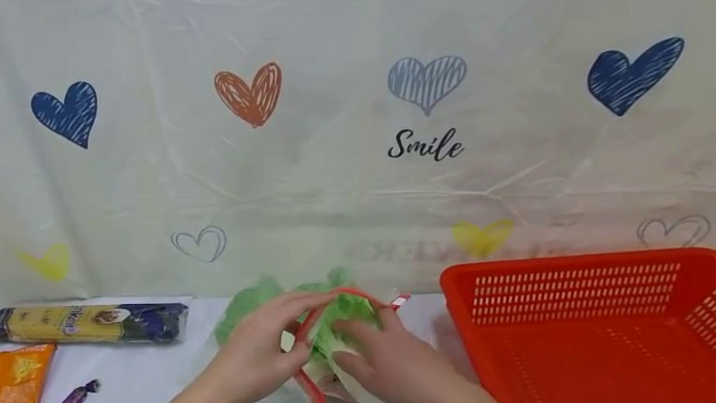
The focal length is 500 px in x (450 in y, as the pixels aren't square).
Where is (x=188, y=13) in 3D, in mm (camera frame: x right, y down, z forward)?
(-173, -213, 513)

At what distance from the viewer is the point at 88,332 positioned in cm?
62.9

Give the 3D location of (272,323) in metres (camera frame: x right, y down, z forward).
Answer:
(-0.070, 0.112, 0.402)

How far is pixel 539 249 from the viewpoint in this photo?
0.726 meters

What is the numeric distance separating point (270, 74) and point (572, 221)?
434mm

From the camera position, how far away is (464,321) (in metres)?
0.562

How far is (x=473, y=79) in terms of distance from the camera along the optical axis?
580mm

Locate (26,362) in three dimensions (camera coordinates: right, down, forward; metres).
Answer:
(-0.435, 0.235, 0.585)

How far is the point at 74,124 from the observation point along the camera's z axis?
557 millimetres

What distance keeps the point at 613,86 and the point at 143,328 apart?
2.099 ft

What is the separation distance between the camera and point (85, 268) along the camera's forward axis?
0.684 metres

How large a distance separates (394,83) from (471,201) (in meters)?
0.202

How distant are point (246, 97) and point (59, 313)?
434 millimetres

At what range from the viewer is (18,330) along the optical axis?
0.622 metres

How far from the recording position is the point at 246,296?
640 millimetres

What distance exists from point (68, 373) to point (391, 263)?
0.473 meters

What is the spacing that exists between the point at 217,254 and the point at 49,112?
0.299 meters

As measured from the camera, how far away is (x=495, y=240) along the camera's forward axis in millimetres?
715
